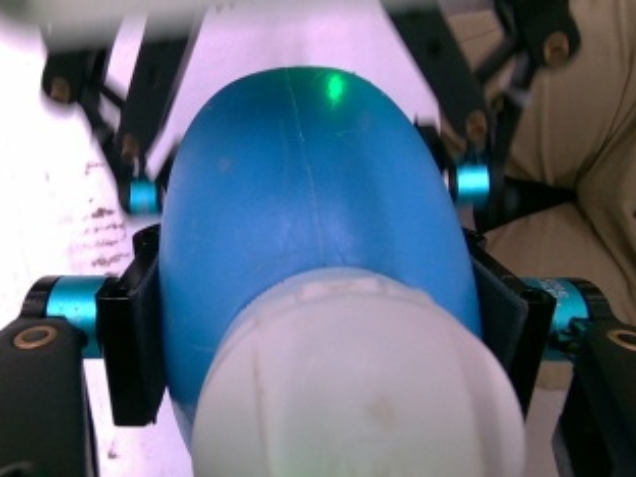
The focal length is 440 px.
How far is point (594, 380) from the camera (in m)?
0.065
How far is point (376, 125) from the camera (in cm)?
8.9
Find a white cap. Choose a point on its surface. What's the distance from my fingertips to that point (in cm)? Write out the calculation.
Where the fingertips would meet: at (305, 269), depth ≈ 11.2 cm
White cap: at (359, 398), depth ≈ 5.4 cm
Forward = object depth − fingertip depth = 5.4 − 11.2 = -5.8 cm
Right of the fingertips ≈ 0.1 cm
Down from the fingertips ≈ 1.2 cm
Total distance = √(forward² + right² + down²) = √((-5.8)² + 0.1² + 1.2²) = 5.9 cm
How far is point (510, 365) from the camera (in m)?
0.078
